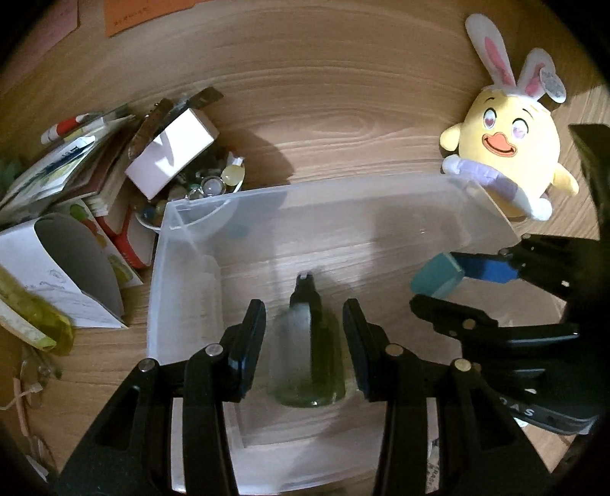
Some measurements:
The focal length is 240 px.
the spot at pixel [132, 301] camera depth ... 0.171 meters.
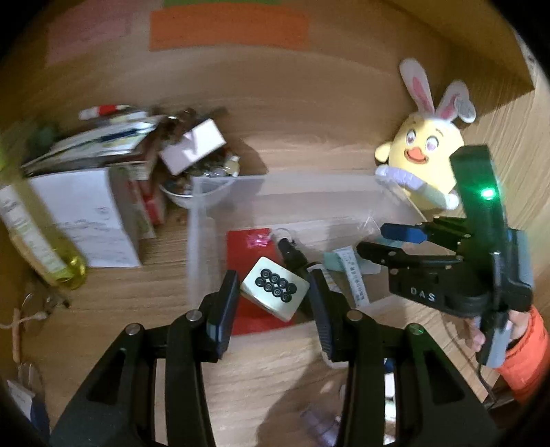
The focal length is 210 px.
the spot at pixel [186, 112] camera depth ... 0.207 meters.
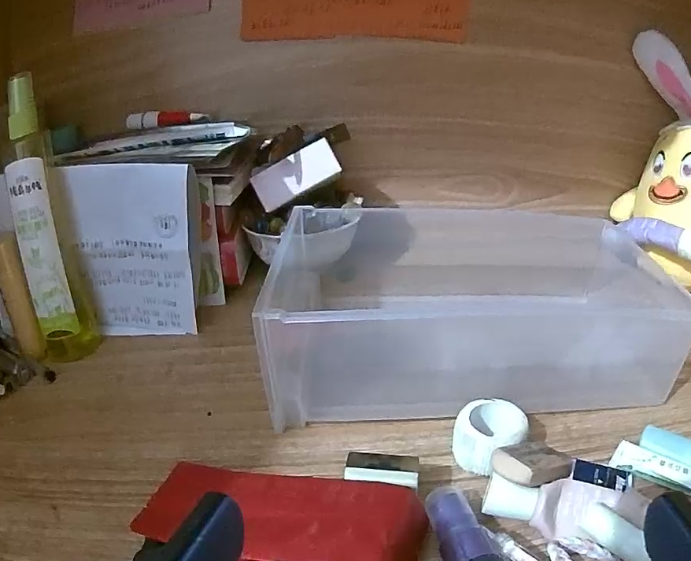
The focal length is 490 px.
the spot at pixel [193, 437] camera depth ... 0.263 meters.
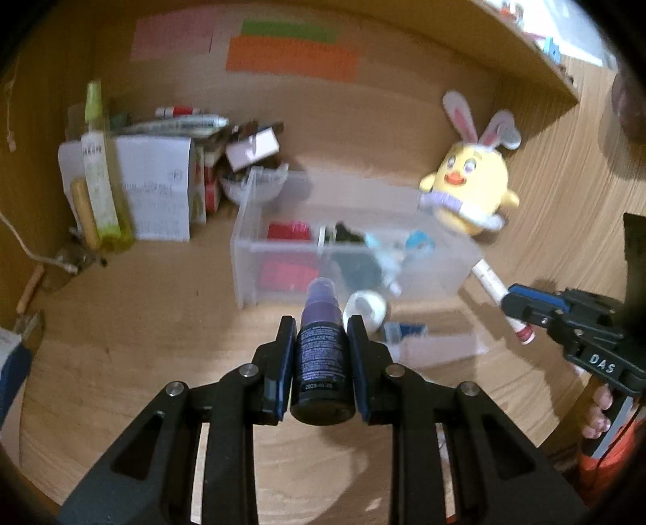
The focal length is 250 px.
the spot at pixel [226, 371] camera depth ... 0.174 meters.
